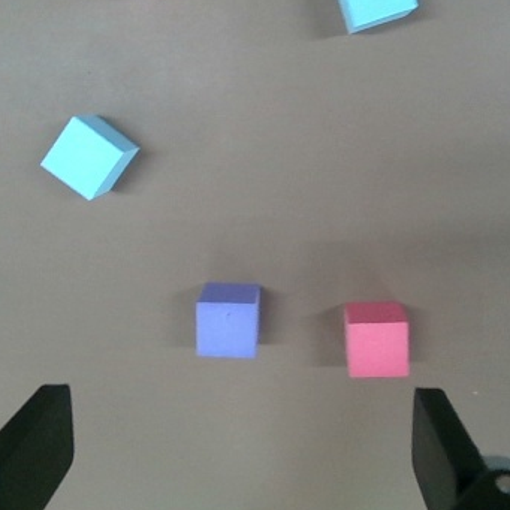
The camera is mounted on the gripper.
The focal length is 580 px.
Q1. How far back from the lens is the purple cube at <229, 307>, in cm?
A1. 59.0 cm

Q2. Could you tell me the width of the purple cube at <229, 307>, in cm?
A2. 6.3 cm

